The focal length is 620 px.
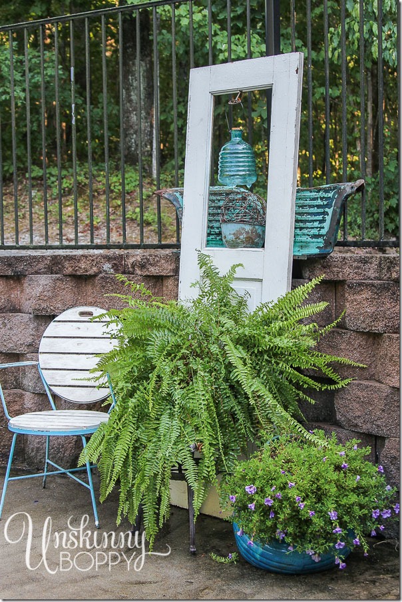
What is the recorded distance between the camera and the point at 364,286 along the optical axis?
3135 mm

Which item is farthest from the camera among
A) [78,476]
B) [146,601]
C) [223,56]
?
[223,56]

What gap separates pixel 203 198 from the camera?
3488mm

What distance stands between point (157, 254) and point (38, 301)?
0.92m

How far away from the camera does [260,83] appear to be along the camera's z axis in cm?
332

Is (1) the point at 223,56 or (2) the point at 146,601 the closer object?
(2) the point at 146,601

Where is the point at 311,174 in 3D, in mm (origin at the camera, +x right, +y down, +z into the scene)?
(643, -740, 3629)

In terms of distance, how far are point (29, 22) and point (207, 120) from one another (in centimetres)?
166

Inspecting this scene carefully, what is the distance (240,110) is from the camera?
7.04 m

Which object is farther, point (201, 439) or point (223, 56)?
point (223, 56)

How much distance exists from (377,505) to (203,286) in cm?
140

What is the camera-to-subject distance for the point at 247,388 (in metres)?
2.78

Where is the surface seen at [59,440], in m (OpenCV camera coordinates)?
(-0.94, 0.93, 4.14)

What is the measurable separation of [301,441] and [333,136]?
5.77m

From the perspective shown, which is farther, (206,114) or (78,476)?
(78,476)

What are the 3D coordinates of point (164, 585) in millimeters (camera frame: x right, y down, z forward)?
(-159, 1223, 2672)

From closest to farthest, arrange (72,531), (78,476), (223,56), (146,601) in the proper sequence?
(146,601) < (72,531) < (78,476) < (223,56)

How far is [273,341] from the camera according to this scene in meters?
2.90

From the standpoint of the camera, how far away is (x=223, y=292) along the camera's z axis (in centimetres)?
319

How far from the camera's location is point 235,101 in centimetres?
355

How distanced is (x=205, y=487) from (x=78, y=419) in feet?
2.96

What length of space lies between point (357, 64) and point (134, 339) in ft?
19.5

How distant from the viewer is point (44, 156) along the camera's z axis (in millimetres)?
4363
